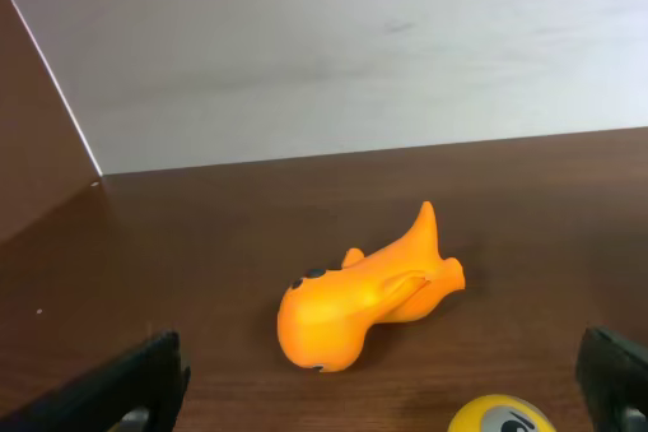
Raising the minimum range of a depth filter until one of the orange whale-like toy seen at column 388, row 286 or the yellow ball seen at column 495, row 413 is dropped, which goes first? The yellow ball
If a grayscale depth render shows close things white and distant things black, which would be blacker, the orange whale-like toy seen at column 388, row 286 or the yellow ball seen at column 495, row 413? The orange whale-like toy
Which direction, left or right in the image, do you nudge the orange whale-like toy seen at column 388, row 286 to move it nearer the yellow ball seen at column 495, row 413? Right
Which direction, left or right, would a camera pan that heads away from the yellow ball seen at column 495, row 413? Left
